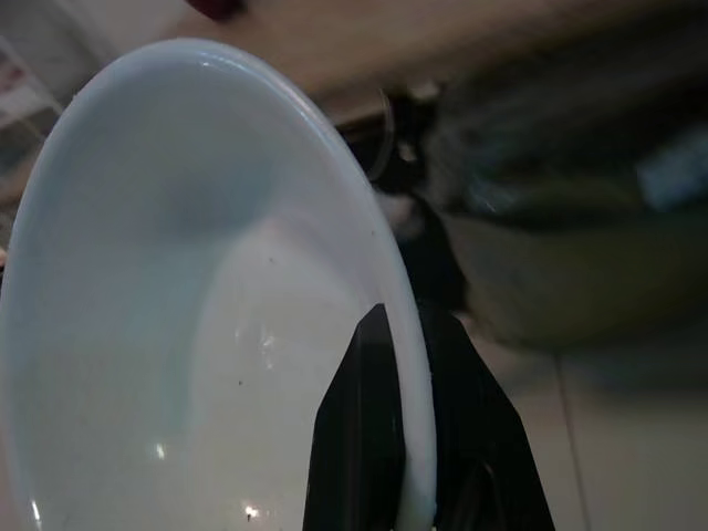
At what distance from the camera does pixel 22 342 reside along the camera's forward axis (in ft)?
0.448

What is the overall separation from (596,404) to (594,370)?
0.215 ft

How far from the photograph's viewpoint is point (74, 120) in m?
0.106

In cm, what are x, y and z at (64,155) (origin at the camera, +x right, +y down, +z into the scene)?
(-7.5, -2.6, 11.5)

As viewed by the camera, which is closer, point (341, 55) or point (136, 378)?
point (136, 378)

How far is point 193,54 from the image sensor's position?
81 mm

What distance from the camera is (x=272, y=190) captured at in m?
0.111

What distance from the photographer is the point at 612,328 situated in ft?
2.431

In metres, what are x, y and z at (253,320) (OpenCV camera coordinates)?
(-0.029, 0.018, 0.130)

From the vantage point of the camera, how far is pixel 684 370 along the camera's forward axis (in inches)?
30.29

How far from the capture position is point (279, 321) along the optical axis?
12.4cm

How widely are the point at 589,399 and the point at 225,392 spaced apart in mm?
830

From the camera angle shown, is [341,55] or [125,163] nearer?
[125,163]

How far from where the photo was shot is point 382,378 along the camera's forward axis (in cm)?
6.8

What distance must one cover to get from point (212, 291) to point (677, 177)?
1.848 feet

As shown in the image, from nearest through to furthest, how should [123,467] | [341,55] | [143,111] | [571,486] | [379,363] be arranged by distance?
[379,363] < [143,111] < [123,467] < [341,55] < [571,486]

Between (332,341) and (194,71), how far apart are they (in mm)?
69

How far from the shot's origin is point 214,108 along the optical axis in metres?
0.092

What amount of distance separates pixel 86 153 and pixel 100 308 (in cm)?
5.3

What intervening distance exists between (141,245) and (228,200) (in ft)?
0.124

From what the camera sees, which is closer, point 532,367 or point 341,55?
point 341,55

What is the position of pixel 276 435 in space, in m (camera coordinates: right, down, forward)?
(-0.021, 0.049, 0.123)

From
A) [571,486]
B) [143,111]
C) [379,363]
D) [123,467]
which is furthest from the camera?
[571,486]
